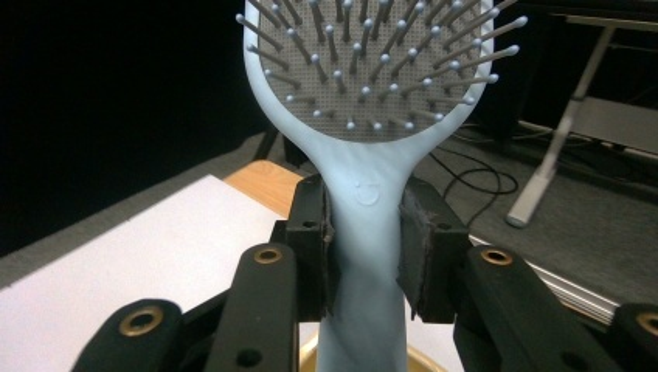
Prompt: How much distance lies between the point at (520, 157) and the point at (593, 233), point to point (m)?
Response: 0.516

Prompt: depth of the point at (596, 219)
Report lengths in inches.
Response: 51.3

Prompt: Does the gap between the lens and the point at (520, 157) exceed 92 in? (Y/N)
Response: N

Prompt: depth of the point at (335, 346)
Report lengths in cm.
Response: 9.3

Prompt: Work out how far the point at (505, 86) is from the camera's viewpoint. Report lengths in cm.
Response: 148.1

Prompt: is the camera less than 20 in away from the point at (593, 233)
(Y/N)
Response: N

